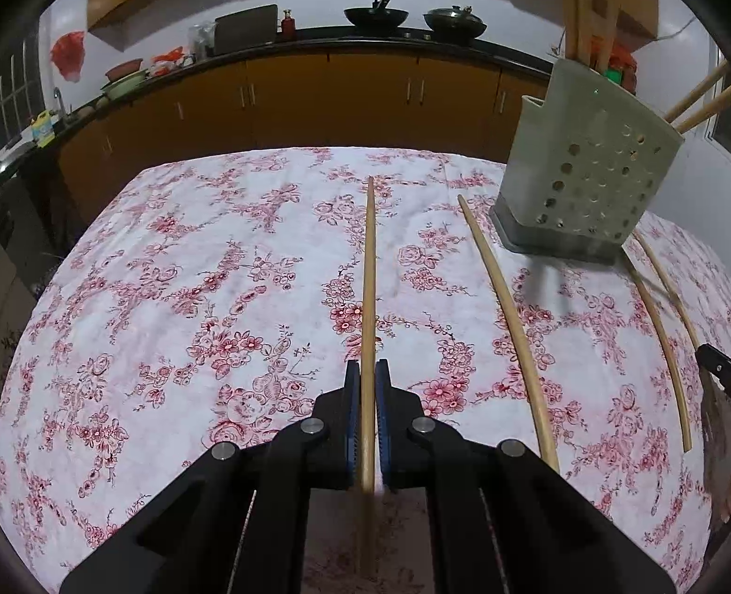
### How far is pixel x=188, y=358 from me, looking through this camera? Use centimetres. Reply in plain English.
Maybe 13.0cm.

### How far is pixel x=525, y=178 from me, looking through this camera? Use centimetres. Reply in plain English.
Maybe 16.1cm.

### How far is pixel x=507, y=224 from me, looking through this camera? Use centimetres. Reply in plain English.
Maybe 19.4cm.

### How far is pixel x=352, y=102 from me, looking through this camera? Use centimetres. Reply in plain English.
Maybe 106.8cm.

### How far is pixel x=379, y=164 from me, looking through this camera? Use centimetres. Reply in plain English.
Maybe 26.7cm.

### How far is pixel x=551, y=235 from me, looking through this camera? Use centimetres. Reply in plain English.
Maybe 17.9cm.

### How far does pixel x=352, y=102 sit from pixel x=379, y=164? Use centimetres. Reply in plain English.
Approximately 108.6cm.

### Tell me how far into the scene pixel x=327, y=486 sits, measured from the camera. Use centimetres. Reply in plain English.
Its depth is about 6.3cm.

